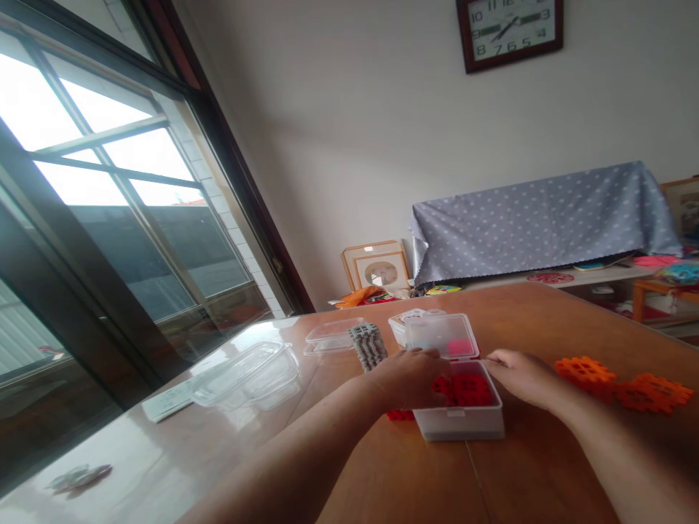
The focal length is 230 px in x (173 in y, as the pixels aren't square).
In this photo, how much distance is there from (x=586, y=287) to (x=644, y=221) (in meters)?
0.60

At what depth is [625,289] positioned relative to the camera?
1324mm

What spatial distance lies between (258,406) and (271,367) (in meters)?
0.10

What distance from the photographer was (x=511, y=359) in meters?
0.30

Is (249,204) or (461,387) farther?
(249,204)

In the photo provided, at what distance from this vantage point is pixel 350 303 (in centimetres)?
163.5

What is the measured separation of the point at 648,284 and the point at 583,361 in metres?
1.37

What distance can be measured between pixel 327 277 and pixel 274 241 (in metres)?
0.53

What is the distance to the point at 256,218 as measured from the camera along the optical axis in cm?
164.2

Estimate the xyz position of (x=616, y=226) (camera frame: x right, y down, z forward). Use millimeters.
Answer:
(1567, -286, 1121)

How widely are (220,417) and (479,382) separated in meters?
0.52

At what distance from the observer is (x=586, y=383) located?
256 mm

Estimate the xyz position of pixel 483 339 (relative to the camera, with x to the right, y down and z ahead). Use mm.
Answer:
(315, 245, 492)

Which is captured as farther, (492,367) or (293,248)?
(293,248)

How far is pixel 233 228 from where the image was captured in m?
1.75

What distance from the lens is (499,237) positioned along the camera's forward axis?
4.301 ft

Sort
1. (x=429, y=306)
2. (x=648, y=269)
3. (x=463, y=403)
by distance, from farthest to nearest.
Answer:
(x=648, y=269)
(x=429, y=306)
(x=463, y=403)

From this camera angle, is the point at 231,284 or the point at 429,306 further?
the point at 231,284

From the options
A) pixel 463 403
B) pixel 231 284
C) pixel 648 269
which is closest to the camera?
pixel 463 403

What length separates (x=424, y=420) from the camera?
290mm

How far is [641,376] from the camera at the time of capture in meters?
0.29

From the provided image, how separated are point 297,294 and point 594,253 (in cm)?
200.5

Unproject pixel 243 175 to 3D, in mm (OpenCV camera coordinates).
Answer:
(-620, -696, 1591)
